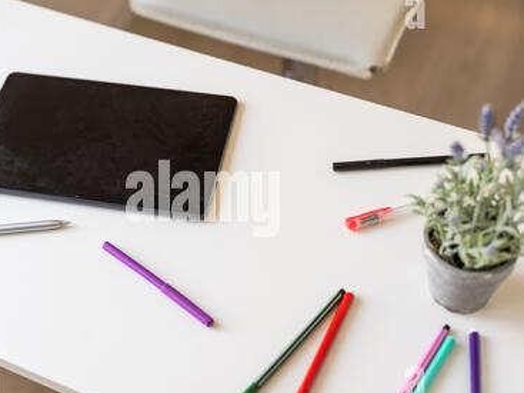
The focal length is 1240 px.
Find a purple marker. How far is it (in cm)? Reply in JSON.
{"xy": [160, 285], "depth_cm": 115.6}
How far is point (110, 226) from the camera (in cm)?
120.5
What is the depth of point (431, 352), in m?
1.10
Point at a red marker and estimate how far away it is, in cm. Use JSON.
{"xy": [320, 355], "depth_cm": 110.6}
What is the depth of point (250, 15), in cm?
159.7
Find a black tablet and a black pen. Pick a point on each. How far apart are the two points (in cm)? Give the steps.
Black tablet: at (100, 142), depth ~ 125.5 cm
Black pen: at (391, 163), depth ~ 122.6 cm
Offset in the image plane ~ 29.2 cm
Depth offset = 125.5 - 122.6 = 2.9 cm
Straight-line distance = sqrt(offset in the image plane**2 + depth offset**2) = sqrt(29.2**2 + 2.9**2) = 29.3 cm
